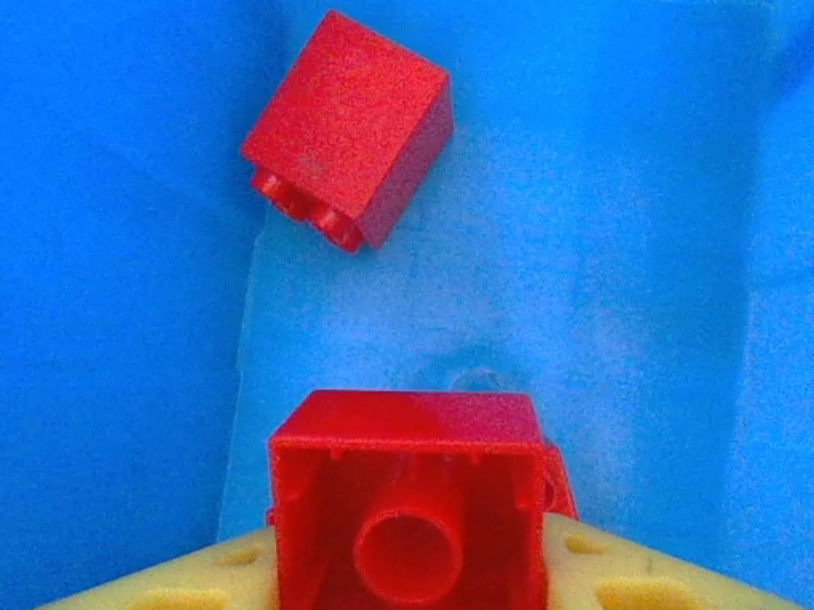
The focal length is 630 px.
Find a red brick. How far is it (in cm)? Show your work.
Location: (406, 467)
Endpoints: (276, 544), (541, 544)
Size in the image = 541 - 276 = 265 px
True size: about 3.1 cm
Depth = focal length * true size / size in the image = 630 * 3.1 / 265 = 7.4 cm
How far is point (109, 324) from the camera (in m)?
0.110
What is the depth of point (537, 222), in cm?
16.1
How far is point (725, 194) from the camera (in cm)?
15.6
